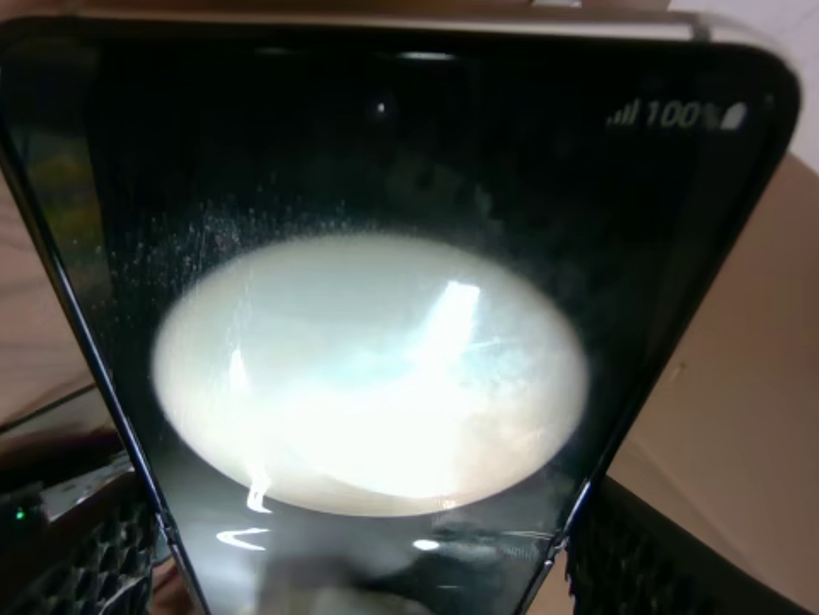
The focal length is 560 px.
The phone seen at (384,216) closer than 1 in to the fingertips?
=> no
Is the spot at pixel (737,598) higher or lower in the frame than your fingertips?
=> lower
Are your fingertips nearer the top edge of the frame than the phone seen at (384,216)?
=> no
